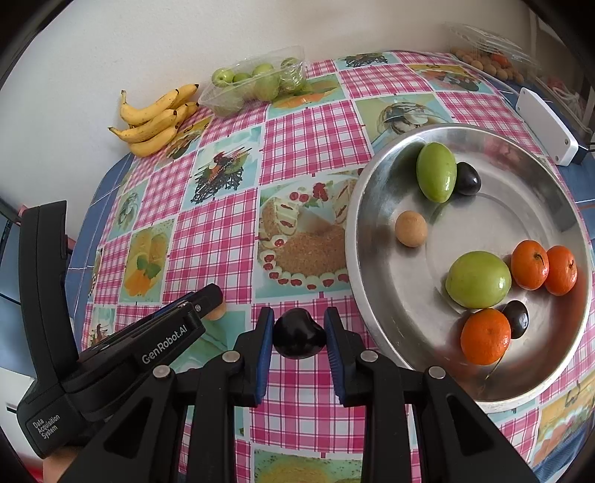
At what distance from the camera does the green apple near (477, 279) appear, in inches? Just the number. 4.2
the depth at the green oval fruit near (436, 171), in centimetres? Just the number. 14.1
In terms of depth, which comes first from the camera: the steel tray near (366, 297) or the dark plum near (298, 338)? dark plum
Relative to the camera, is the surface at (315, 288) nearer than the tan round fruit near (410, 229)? No.
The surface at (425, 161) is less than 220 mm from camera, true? Yes.
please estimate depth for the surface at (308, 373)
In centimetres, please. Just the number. 15.1
